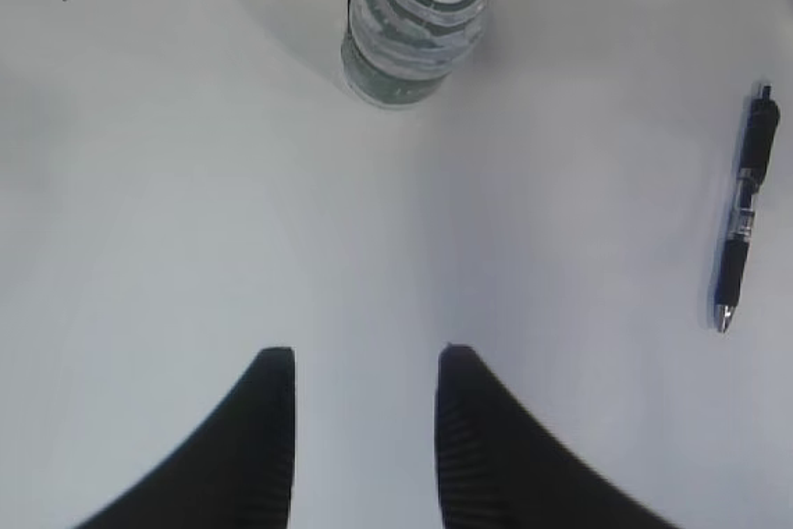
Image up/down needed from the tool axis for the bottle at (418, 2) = up
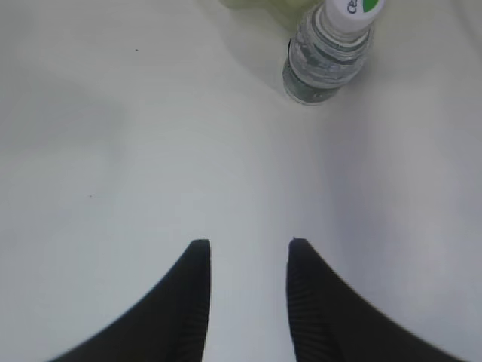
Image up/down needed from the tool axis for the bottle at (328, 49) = up
